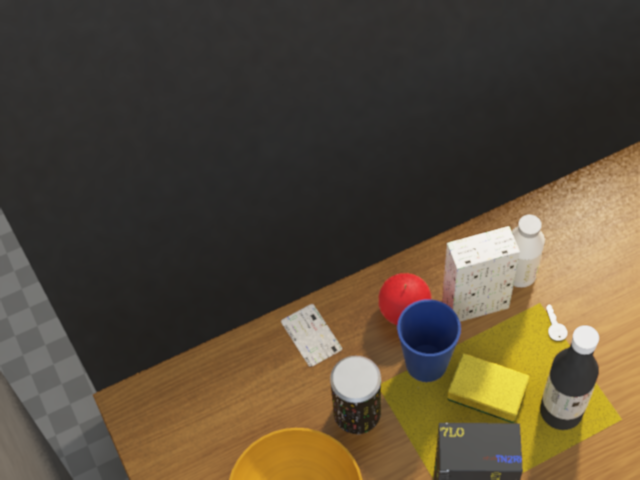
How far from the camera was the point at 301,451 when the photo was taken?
1.625m

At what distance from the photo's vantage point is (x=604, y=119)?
239.5 centimetres

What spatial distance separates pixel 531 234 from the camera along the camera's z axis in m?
1.646

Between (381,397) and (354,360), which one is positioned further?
(381,397)

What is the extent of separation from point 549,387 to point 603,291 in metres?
0.240

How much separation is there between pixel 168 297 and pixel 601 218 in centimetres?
78.8

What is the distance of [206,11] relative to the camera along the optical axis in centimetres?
160.6

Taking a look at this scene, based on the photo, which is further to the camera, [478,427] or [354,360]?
[354,360]

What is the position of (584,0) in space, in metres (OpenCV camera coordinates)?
(0.443, -0.401, 2.015)

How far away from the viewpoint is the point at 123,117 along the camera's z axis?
1701mm

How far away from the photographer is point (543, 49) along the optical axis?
6.818 ft

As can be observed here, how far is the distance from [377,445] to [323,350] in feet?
0.530

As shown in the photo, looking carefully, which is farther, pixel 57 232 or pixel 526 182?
pixel 526 182

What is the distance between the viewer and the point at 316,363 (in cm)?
171.1

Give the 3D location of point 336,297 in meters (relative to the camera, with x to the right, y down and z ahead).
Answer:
(0.024, 0.084, 1.763)

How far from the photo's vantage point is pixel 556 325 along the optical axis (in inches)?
67.72

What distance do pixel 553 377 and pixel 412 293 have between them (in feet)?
0.800
